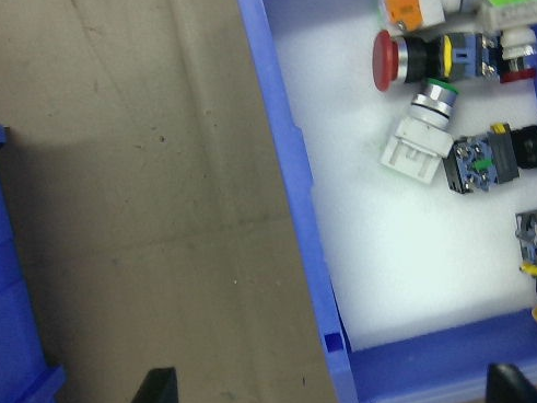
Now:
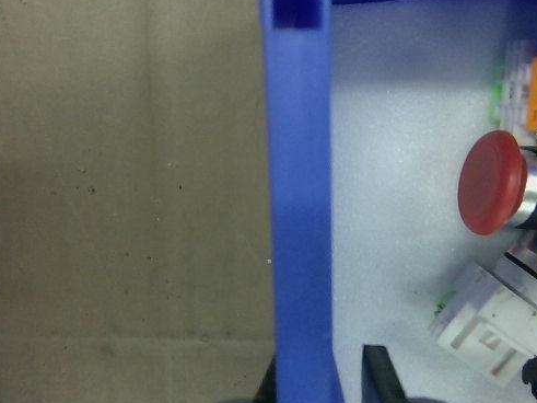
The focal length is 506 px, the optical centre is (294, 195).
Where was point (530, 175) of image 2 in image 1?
[400, 49]
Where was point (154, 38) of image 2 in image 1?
[181, 37]
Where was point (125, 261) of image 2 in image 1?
[189, 181]
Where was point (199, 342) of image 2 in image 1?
[247, 226]
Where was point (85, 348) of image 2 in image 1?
[175, 247]
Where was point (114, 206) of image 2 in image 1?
[176, 146]
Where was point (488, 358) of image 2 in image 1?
[414, 167]
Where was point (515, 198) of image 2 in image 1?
[396, 60]
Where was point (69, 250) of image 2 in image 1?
[154, 181]
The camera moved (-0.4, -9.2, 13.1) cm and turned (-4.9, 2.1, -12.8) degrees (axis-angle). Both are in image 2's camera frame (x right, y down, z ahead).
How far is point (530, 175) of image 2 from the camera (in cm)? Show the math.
Match in image 1: (400, 49)
Lens distortion: small
Without the rotation = (400, 49) rotated by (4.9, -2.1, 12.8) degrees = (419, 29)
Shift in y = 29 - 175 = -146 px
Pixels from centre = 29 - 195 = -166 px
Depth = (focal length * move down - pixels from centre * move ahead) / shift = (506 * (-9.2) - (-166) * 13.1) / (-146) = (-4655.2 - (-2174.6)) / (-146) = -2480.6 / (-146) = 17.0 cm
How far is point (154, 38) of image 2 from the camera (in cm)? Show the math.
Match in image 1: (181, 37)
Lens distortion: small
Without the rotation = (181, 37) rotated by (4.9, -2.1, 12.8) degrees = (202, -37)
Shift in y = -37 - 38 = -75 px
Pixels from centre = -37 - 195 = -232 px
Depth = (focal length * move down - pixels from centre * move ahead) / shift = (506 * (-9.2) - (-232) * 13.1) / (-75) = (-4655.2 - (-3039.2)) / (-75) = -1616 / (-75) = 21.5 cm
